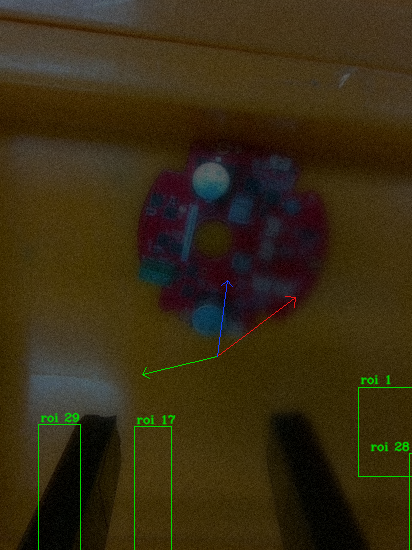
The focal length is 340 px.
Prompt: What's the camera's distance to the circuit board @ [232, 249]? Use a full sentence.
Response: The range from the camera to the circuit board @ [232, 249] is 162 millimeters.

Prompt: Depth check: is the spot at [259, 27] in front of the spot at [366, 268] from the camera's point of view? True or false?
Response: True.

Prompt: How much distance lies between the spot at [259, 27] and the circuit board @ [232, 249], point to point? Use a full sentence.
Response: The Euclidean distance from the spot at [259, 27] to the circuit board @ [232, 249] measures 92 millimeters.

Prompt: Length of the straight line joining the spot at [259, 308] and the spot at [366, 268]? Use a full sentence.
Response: The actual distance between the spot at [259, 308] and the spot at [366, 268] is close to 63 millimeters.

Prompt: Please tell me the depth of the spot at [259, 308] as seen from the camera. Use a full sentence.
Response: The depth of the spot at [259, 308] is 168 millimeters.

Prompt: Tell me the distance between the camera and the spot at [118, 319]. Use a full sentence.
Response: The spot at [118, 319] is at a depth of 181 millimeters.

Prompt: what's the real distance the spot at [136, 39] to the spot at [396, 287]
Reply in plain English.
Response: Straight-line distance, the spot at [136, 39] to the spot at [396, 287]: 172 millimeters.

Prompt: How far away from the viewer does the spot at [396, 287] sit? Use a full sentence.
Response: Relative to the camera, the spot at [396, 287] sits at a depth of 183 millimeters.

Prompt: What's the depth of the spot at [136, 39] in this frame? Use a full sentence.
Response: The spot at [136, 39] has a depth from the camera of 88 millimeters.

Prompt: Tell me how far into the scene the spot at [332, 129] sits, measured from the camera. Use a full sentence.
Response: The camera sees the spot at [332, 129] at a depth of 108 millimeters.

